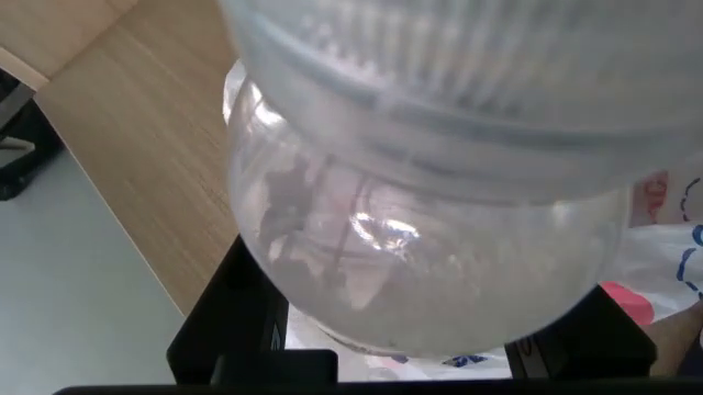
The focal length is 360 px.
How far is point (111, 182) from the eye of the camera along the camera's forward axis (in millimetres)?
344

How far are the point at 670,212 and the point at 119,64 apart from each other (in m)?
0.54

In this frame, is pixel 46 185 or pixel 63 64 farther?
pixel 46 185

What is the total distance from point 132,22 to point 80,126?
158 millimetres

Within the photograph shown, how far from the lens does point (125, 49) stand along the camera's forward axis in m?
0.44

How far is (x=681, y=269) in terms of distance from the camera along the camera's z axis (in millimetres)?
149

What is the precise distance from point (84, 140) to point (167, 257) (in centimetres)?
20.1

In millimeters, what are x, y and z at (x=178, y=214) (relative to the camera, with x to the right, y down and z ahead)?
(-146, 16, 304)

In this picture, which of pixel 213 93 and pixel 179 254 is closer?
pixel 179 254

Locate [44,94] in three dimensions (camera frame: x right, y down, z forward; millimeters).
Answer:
(-381, -126, 443)

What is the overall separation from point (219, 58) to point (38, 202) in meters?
1.21

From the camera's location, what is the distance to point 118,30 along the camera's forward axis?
17.72 inches

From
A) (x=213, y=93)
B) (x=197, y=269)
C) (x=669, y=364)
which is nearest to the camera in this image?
(x=669, y=364)

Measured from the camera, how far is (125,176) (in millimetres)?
342

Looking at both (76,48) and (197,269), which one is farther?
(76,48)

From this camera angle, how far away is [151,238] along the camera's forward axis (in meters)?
0.30

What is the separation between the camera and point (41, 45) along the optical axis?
1.351 feet

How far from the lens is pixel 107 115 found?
391 mm

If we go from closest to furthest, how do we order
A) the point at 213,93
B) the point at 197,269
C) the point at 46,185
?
the point at 197,269, the point at 213,93, the point at 46,185

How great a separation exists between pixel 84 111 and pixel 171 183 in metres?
0.19

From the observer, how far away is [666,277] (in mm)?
150

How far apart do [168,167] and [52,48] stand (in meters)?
0.25

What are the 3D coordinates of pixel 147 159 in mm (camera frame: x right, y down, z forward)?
(-195, -35, 343)
